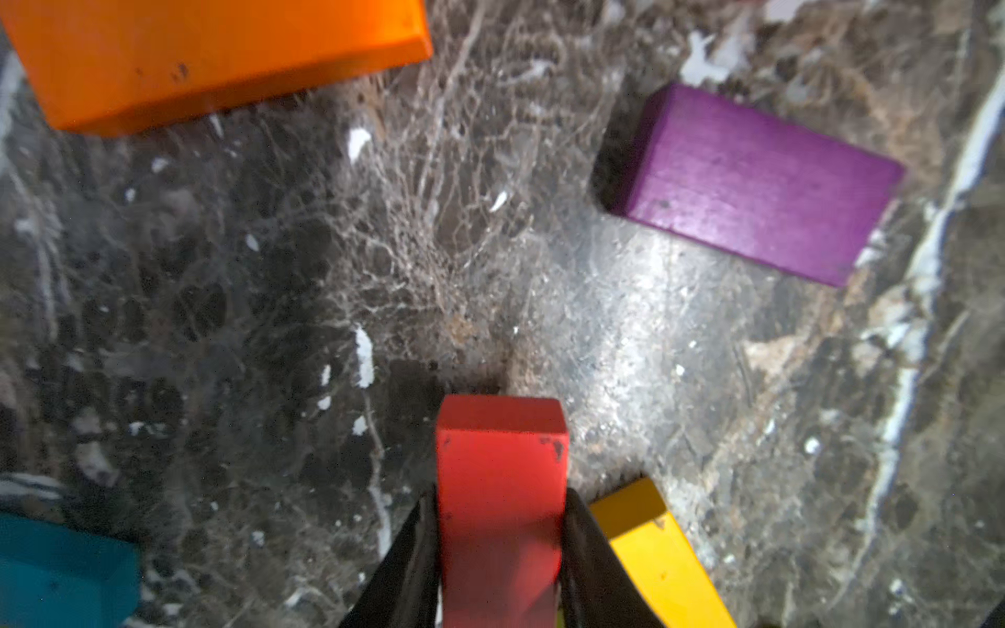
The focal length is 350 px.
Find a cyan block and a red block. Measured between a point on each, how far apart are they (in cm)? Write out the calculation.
Cyan block: pixel (85, 590), depth ≈ 11.5 cm
Red block: pixel (500, 437), depth ≈ 8.1 cm
Gap in the image plane ≈ 14.7 cm
Depth gap = 11.5 − 8.1 = 3.4 cm
Straight-line distance = √(gap in the image plane² + depth gap²) = √(14.7² + 3.4²) = 15.1 cm
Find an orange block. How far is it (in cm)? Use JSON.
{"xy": [131, 66], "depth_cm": 7.7}
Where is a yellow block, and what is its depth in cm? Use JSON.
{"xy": [650, 546], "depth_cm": 10.7}
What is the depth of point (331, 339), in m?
0.107
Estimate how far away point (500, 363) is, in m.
0.109
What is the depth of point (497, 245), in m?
0.100
